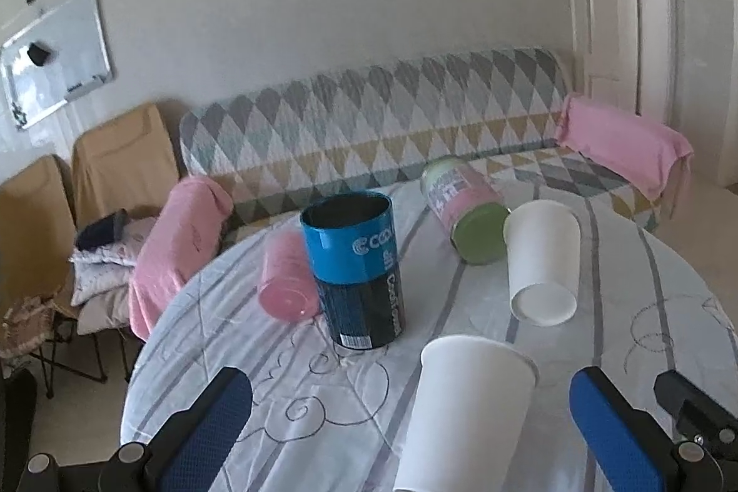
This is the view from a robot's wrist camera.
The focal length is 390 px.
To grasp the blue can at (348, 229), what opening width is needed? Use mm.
The real-world width of the blue can at (348, 229) is close to 58 mm.
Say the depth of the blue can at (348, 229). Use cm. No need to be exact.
From the viewpoint of this photo, the blue can at (348, 229) is 23 cm away.
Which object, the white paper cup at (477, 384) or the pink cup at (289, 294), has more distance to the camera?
Of the white paper cup at (477, 384) and the pink cup at (289, 294), the more distant from the viewpoint is the pink cup.
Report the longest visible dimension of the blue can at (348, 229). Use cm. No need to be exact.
A ruler laid along the blue can at (348, 229) would read about 12 cm.
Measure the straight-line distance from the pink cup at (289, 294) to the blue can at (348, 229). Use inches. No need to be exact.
The distance of the pink cup at (289, 294) from the blue can at (348, 229) is about 4 in.
